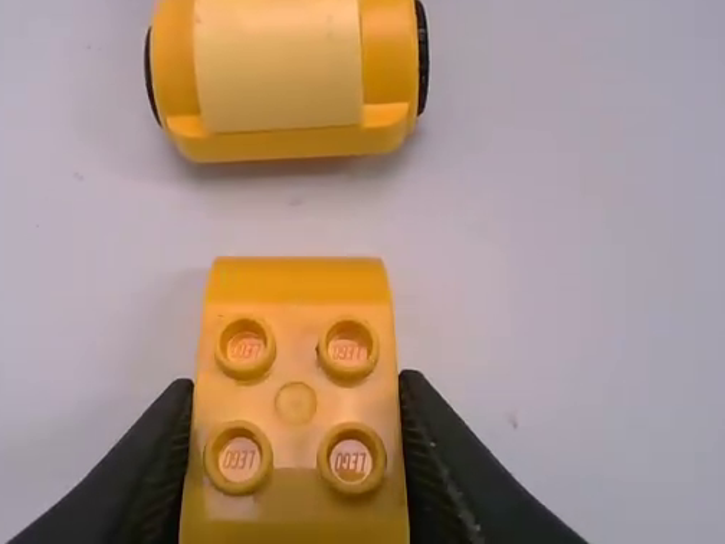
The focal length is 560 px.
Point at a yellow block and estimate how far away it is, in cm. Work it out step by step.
Position in the image: (295, 461)
Edges: (194, 401), (397, 401)
Size in pixels = 397 − 194 = 203 px
Real size ≈ 3.0 cm
Distance = focal length × real size / size in pixels = 560 × 3.0 / 203 = 8.3 cm
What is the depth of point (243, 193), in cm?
13.2
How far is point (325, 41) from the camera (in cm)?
10.6
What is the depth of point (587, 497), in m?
0.09
